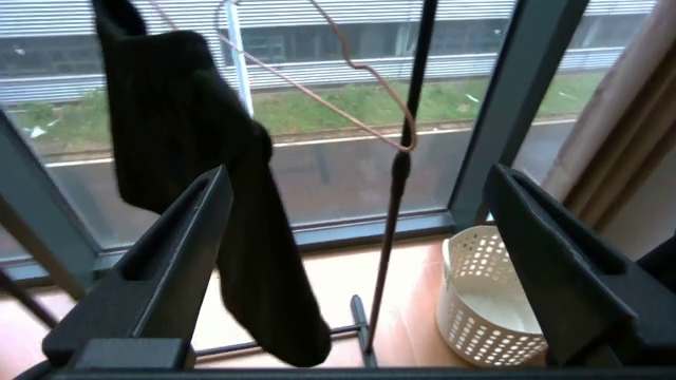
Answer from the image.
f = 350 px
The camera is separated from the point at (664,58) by 85.3 centimetres.
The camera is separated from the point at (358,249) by 149.5 centimetres.
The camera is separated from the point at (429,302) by 131.9 centimetres.
